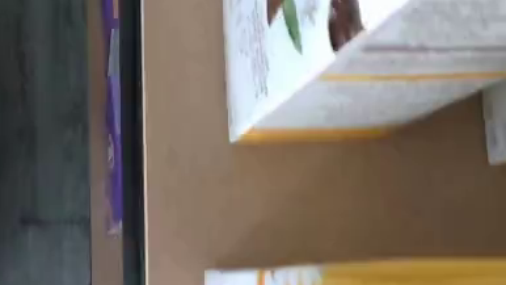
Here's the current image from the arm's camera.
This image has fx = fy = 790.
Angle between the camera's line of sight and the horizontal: 73°
